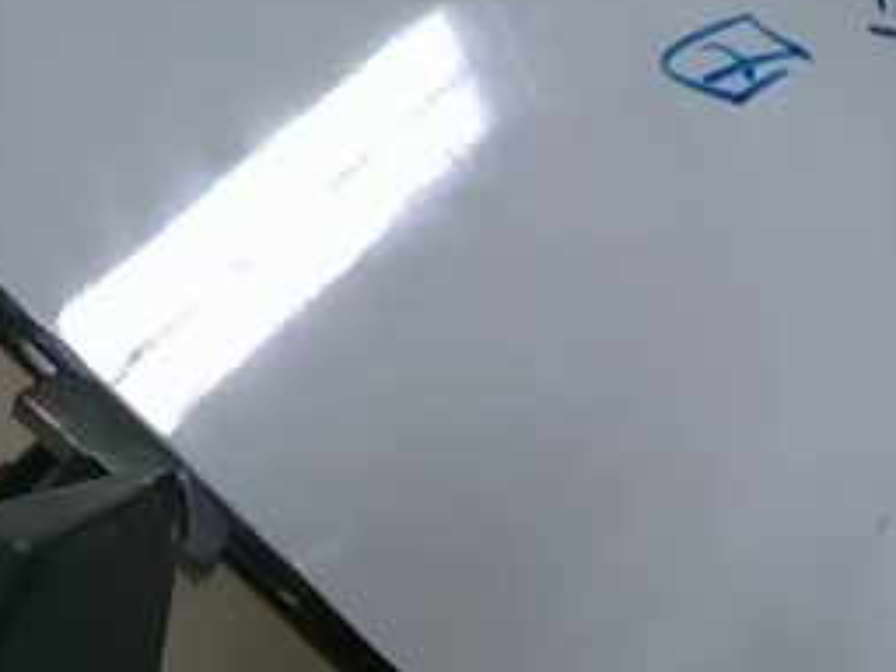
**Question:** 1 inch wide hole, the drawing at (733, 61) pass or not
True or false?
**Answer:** True

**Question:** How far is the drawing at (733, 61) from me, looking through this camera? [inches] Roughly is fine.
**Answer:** Approx. 9 inches

